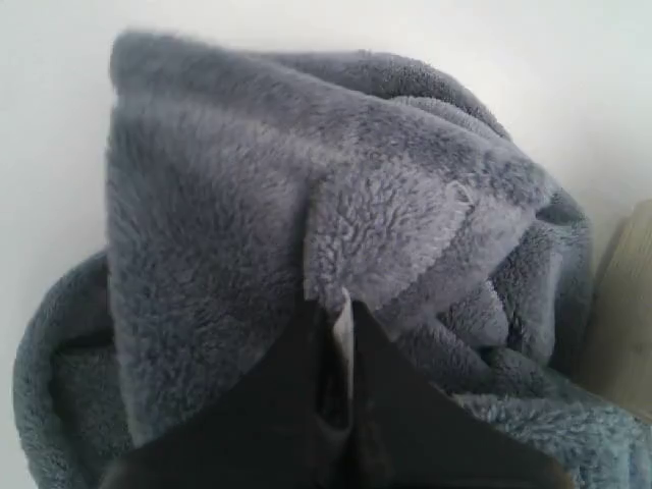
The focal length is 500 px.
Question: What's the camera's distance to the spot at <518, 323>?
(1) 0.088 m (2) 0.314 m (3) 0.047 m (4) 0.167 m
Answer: (4)

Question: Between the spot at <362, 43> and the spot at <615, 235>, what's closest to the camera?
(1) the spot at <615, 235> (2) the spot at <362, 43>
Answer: (1)

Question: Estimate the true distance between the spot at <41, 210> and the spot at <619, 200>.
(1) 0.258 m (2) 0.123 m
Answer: (1)

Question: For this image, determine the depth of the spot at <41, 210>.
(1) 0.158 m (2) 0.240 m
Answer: (2)

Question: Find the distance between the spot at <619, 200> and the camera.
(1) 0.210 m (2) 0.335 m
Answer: (1)

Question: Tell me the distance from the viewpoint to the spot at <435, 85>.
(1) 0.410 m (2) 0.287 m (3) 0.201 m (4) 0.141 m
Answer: (3)

